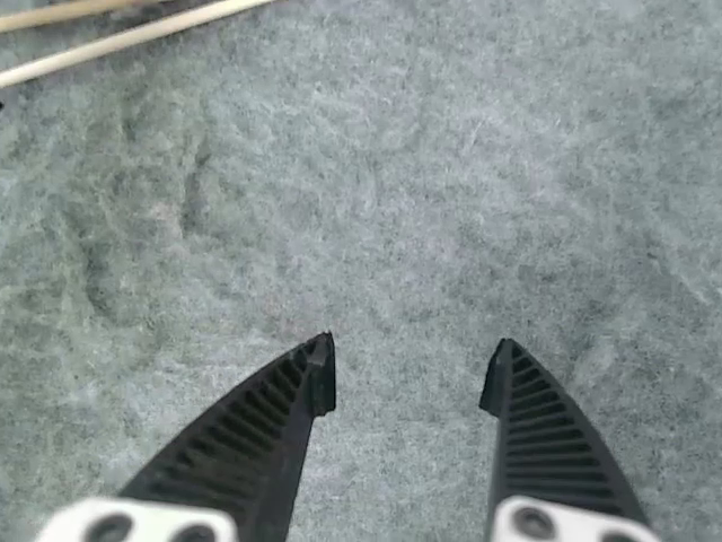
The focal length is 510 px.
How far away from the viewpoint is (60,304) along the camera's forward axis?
0.20 meters

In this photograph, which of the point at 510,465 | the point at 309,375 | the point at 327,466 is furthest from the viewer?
the point at 327,466

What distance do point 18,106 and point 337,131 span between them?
140mm

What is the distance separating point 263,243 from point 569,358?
0.13m

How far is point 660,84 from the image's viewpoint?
211mm

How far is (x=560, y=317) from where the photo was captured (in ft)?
0.65

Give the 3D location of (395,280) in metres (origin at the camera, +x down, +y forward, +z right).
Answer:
(0.004, 0.204, 0.009)

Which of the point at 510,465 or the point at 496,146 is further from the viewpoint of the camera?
the point at 496,146

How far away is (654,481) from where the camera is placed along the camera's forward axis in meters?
0.19

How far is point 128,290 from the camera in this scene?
0.674ft

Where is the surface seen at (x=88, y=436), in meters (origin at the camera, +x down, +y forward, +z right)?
(0.064, 0.197, -0.110)

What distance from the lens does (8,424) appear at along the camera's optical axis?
19.9 cm

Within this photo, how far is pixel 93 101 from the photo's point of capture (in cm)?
22.0

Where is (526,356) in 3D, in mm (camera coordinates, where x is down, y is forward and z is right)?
(20, 122, 37)

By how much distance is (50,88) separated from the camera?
0.727ft

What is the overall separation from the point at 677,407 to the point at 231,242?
0.18 metres

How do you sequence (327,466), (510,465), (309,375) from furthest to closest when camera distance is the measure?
(327,466) → (309,375) → (510,465)

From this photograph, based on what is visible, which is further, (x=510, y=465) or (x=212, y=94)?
(x=212, y=94)

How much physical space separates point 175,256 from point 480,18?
0.535ft

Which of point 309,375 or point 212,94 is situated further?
point 212,94

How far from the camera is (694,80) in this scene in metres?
0.21

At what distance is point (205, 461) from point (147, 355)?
0.13m

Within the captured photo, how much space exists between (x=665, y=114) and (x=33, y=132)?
0.870 ft
